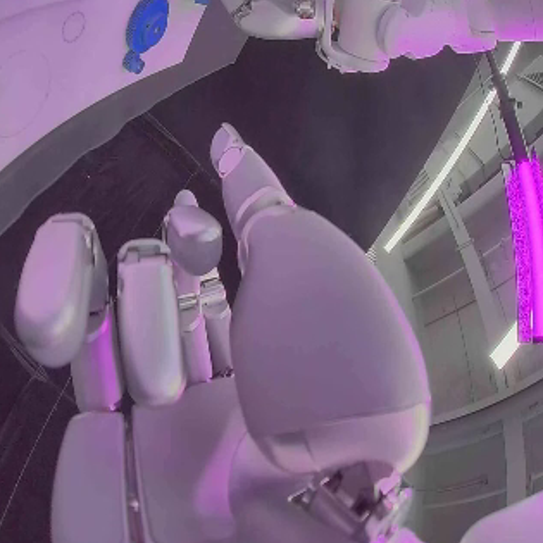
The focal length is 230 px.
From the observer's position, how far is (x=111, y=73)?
18.5cm

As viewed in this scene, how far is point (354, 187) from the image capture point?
1201 mm

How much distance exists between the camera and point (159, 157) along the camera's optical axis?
72.8cm

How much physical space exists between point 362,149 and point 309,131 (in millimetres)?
305

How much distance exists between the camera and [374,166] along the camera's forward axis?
1.149m

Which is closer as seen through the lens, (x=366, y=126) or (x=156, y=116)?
(x=156, y=116)

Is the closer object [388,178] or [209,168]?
[209,168]

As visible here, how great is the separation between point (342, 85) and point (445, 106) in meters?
0.700

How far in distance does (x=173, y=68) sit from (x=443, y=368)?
3086 millimetres

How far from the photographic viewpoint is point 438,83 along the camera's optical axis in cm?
94.3

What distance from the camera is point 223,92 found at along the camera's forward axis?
87.8cm

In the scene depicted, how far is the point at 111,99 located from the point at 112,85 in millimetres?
21

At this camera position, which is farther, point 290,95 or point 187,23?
point 290,95

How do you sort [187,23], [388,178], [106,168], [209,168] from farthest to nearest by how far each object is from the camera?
[388,178]
[209,168]
[106,168]
[187,23]

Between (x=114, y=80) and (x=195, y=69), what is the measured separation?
28.3 cm

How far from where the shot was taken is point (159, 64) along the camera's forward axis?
0.892 ft

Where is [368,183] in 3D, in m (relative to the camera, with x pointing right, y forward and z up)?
(0.542, 1.196, 0.378)

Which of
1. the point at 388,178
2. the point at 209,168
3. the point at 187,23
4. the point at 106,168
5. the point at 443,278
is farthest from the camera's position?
the point at 443,278

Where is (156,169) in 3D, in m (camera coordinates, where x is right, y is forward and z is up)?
(-0.409, 0.725, 0.284)

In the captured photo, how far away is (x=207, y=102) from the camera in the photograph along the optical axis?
2.862 ft

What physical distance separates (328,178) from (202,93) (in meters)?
0.711

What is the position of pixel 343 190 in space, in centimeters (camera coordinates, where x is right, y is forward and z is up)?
(39.9, 120.6, 34.6)

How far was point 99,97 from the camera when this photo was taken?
0.629ft
